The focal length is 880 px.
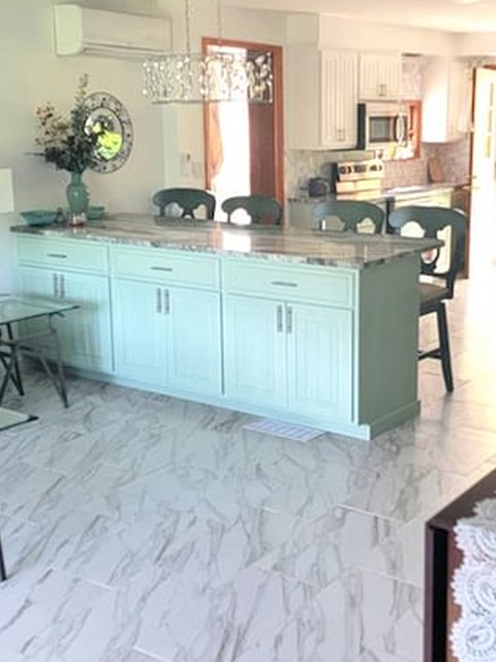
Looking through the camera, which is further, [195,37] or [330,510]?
[195,37]

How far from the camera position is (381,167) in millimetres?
8431

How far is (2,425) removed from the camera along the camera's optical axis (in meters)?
3.13

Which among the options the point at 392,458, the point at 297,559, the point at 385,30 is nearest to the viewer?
the point at 297,559

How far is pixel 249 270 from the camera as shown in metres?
4.50

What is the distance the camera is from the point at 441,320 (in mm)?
5061

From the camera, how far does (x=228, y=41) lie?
22.5 feet

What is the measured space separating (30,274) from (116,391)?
1001 mm

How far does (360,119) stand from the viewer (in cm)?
807

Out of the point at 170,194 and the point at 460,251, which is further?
the point at 170,194

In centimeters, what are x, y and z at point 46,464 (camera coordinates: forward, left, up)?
(413, 91, -61)

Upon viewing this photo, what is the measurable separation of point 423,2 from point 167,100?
7.86 feet

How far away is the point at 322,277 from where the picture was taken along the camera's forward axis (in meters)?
4.23

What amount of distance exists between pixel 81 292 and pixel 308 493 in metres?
2.25

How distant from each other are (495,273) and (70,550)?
6842 millimetres

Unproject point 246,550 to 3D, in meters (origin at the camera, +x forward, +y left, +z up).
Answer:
(3.23, 0.00, -0.79)

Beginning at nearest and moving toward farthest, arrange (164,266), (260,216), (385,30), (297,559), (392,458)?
(297,559), (392,458), (164,266), (260,216), (385,30)

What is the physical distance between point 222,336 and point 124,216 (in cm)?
182

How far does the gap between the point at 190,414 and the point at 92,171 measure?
2166 millimetres

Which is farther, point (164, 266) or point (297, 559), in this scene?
point (164, 266)

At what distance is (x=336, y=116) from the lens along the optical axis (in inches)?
306

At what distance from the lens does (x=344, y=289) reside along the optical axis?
4.16 metres

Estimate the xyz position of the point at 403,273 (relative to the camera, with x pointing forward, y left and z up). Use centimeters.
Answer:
(441, -79, 29)
